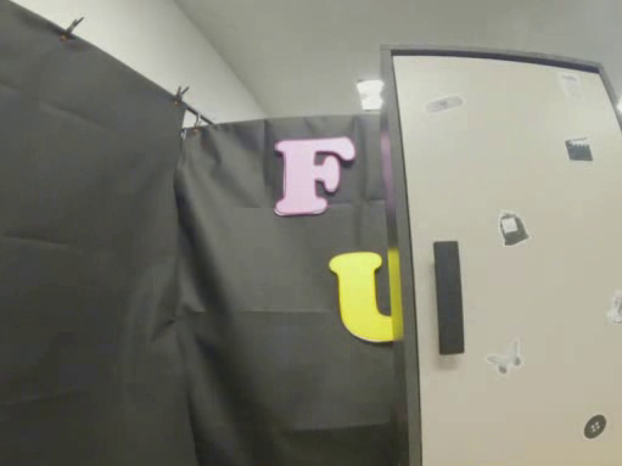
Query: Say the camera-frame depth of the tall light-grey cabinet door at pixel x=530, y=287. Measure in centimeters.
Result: Maybe 43.5 cm.
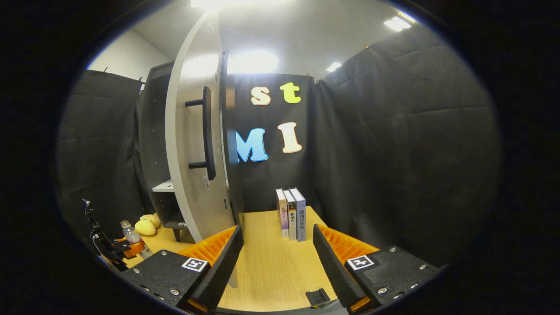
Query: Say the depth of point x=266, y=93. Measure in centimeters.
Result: Maybe 42.7 cm.
